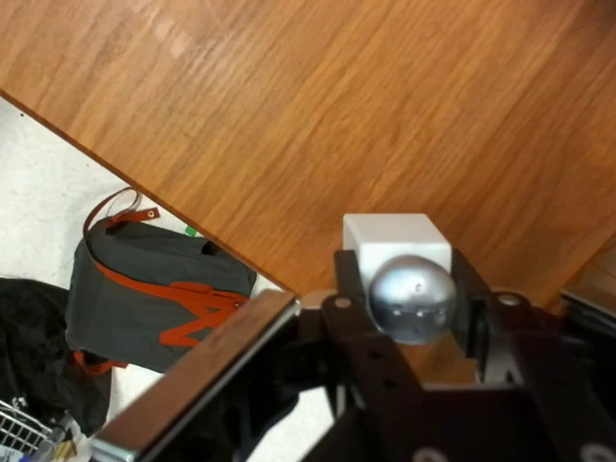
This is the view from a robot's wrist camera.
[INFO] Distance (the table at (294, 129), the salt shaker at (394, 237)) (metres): 0.087
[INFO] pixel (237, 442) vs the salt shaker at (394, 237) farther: salt shaker at (394, 237)
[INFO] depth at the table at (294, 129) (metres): 0.222
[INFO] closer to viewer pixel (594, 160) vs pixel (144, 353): pixel (594, 160)
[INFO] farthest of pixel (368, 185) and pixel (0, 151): pixel (0, 151)
